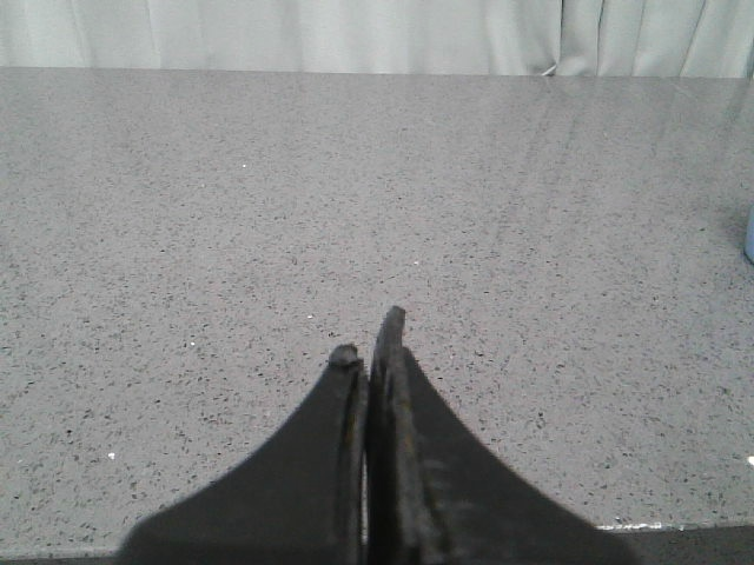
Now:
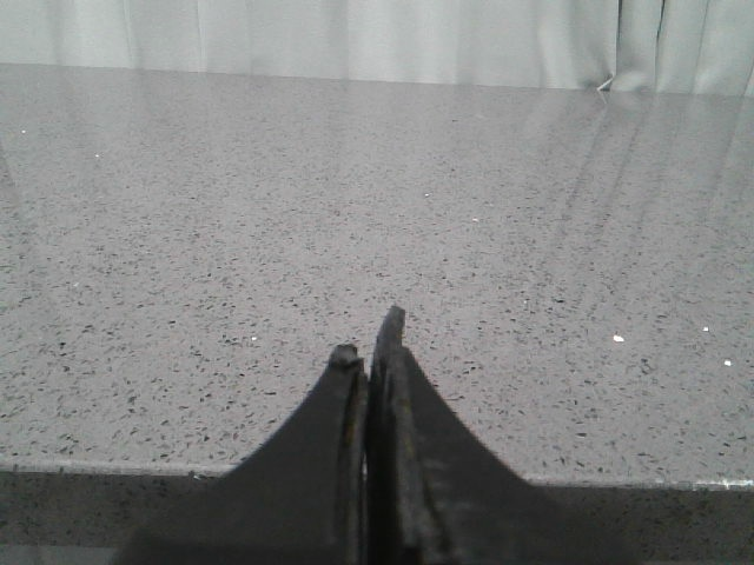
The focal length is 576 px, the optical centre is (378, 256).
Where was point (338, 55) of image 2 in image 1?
[292, 48]
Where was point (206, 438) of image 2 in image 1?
hidden
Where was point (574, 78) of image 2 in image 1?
[521, 64]
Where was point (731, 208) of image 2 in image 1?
[639, 232]
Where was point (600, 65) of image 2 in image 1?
[545, 51]
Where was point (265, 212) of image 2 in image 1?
[230, 262]
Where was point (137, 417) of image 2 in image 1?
[140, 498]
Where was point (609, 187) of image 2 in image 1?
[538, 211]
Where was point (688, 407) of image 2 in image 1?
[569, 456]
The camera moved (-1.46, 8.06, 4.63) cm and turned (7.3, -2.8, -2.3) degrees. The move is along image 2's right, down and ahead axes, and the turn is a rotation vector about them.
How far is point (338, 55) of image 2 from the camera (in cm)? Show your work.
Same point in image 1: (292, 48)
Lens distortion: small
Without the rotation = (292, 48) rotated by (-7.3, 2.8, 2.3) degrees = (330, 126)
Shift in y = 126 − 55 = 71 px
Pixels from centre = 126 − 256 = -130 px
Depth = (focal length × move down − pixels from centre × move ahead) ÷ shift = (576 × 8.06 − (-130) × 4.63) ÷ 71 = (4642.56 − (-601.9)) ÷ 71 = 5244.46 ÷ 71 = 73.9 cm
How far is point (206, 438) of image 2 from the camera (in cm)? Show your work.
Same point in image 1: hidden, so can't triangulate
Depth by eye ≈ 19.7 cm
